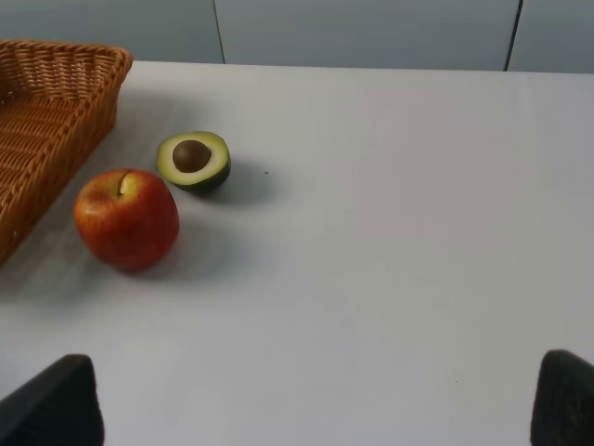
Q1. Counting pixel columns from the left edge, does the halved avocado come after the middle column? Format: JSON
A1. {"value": "no"}

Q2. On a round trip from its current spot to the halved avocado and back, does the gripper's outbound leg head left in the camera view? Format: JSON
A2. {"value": "yes"}

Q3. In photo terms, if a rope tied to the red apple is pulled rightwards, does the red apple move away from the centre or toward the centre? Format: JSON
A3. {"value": "toward the centre"}

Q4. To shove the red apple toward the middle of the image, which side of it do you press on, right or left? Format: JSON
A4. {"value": "left"}

